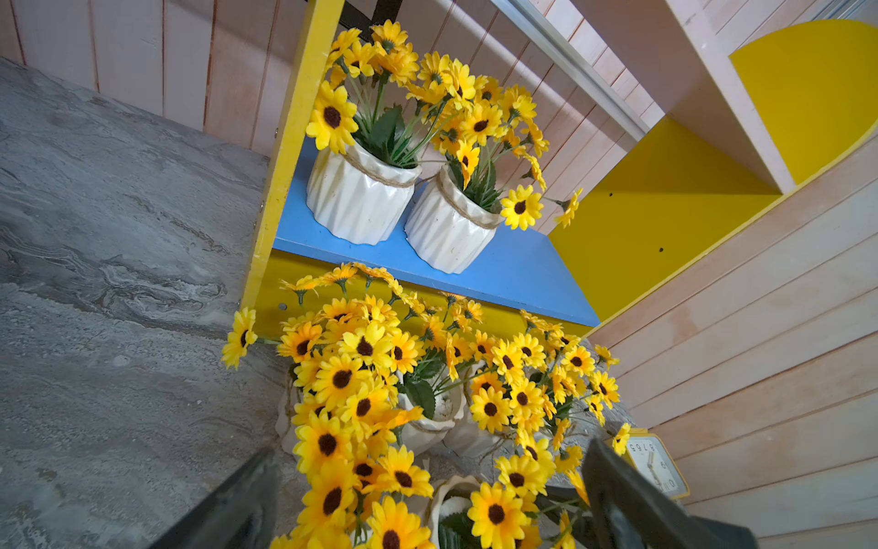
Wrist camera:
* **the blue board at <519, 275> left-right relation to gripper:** Right.
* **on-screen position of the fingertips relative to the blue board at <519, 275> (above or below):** Below.
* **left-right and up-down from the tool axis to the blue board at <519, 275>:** Right: 12.6 cm / down: 10.4 cm.
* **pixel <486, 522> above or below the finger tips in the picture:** Below.
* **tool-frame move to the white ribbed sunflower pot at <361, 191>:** Left: 5.9 cm / up: 3.4 cm / forward: 19.9 cm.
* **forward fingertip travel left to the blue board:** 33.1 cm.
